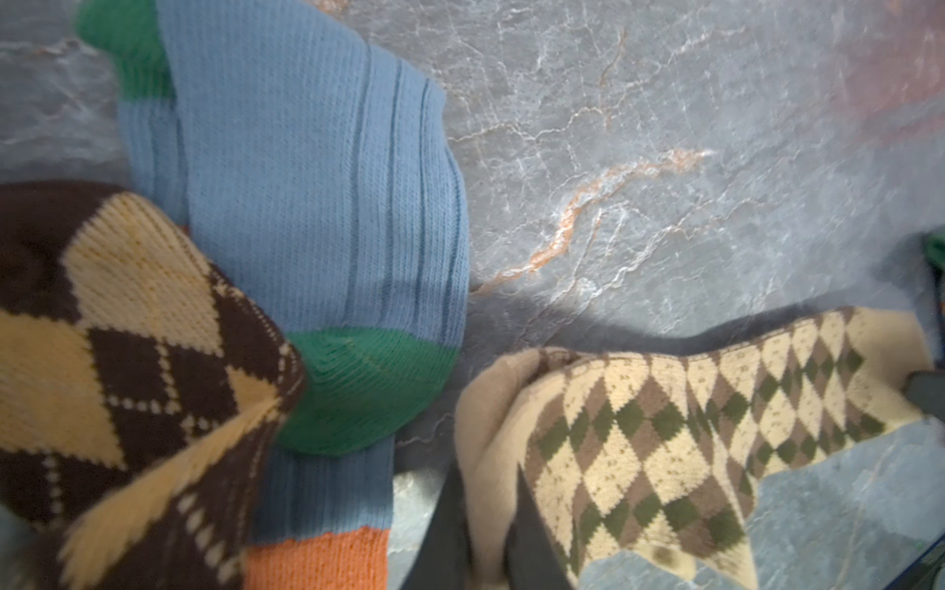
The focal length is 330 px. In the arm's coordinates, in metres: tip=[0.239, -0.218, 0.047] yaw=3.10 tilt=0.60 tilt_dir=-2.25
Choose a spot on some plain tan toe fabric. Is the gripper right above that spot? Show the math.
Plain tan toe fabric: at (483, 520)
Where the gripper would land: (444, 433)
Offset right in the image ≈ -0.008 m (as if seen from straight overhead; perspective puts the point's pixel right of the landing spot)
Offset up in the image ≈ 0.005 m (as if seen from straight overhead; perspective puts the point's pixel below the landing spot)
Image right, in the arm's axes = (cos(yaw), sin(yaw)) = (cos(3.10), sin(3.10)) = (-0.999, 0.042)
Image up, in the arm's axes = (-sin(yaw), cos(yaw)) = (-0.042, -0.999)
Move = offset right · image right + offset up · image up = -0.008 · (-0.999, 0.042) + 0.005 · (-0.042, -0.999) = (0.008, -0.005) m
Target = tip + move = (0.239, -0.218) + (0.008, -0.005) = (0.247, -0.223) m
Distance to move = √(0.008² + (-0.005)²) = 0.009 m
Lined up (within 0.02 m)? 0.009 < 0.02, so yes
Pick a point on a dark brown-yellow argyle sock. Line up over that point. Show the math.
Dark brown-yellow argyle sock: at (127, 332)
Where the gripper would land: (444, 433)
Offset right in the image ≈ -0.087 m
Offset up in the image ≈ 0.040 m
Image right, in the arm's axes = (cos(yaw), sin(yaw)) = (cos(3.10), sin(3.10)) = (-0.999, 0.042)
Image up, in the arm's axes = (-sin(yaw), cos(yaw)) = (-0.042, -0.999)
Move = offset right · image right + offset up · image up = -0.087 · (-0.999, 0.042) + 0.040 · (-0.042, -0.999) = (0.085, -0.044) m
Target = tip + move = (0.239, -0.218) + (0.085, -0.044) = (0.324, -0.262) m
Distance to move = √(0.085² + (-0.044)²) = 0.096 m
Lined up to begin with (within 0.02 m)? 0.096 ≥ 0.02, so no
